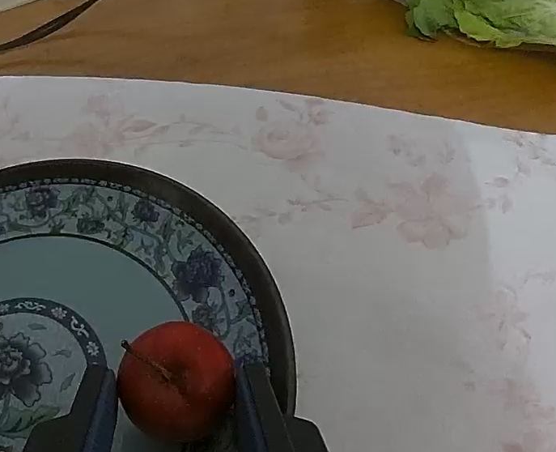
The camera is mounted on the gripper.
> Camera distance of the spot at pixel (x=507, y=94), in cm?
Somewhere near 26.0 cm.
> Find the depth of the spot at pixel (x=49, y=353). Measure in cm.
The spot at pixel (x=49, y=353) sits about 14.2 cm away.
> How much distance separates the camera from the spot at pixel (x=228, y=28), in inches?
I'd say 11.9 in.
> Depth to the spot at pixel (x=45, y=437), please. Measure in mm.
I'd say 79 mm.
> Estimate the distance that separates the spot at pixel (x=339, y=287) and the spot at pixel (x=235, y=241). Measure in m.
About 0.039 m apart.
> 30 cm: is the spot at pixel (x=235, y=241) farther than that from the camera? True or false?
False.
